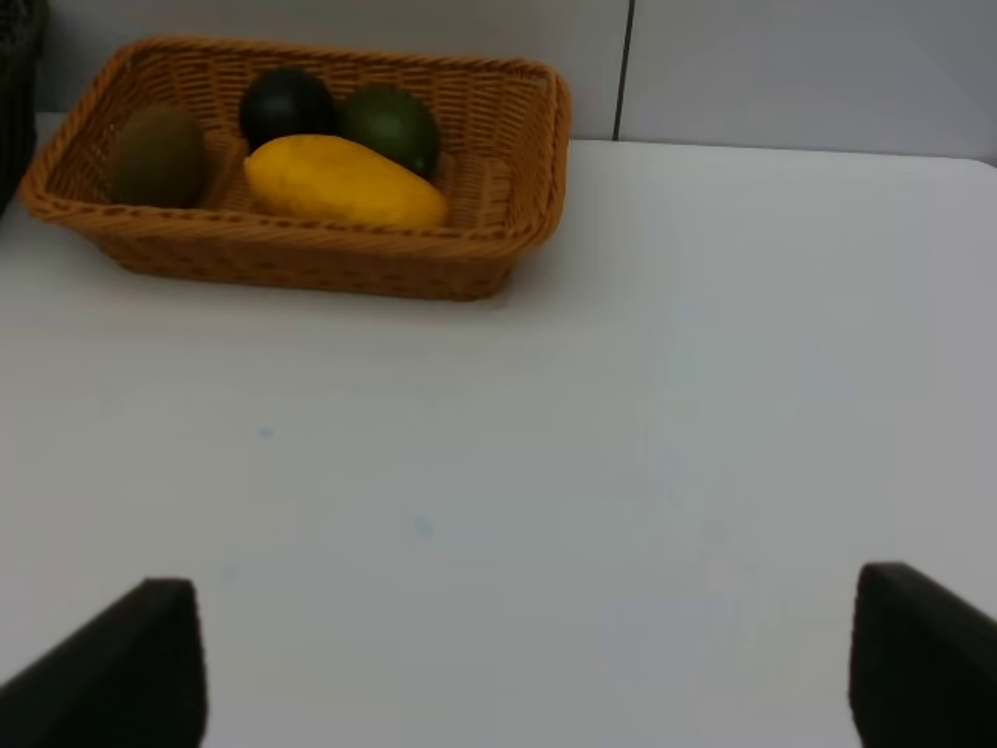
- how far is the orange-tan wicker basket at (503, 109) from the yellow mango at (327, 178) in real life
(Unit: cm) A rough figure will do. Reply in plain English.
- I'd say 16 centimeters.
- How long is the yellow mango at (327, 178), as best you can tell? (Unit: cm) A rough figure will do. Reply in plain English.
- Somewhere around 11 centimeters.
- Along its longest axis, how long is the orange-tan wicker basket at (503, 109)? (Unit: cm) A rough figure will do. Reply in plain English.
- About 30 centimeters, I think.
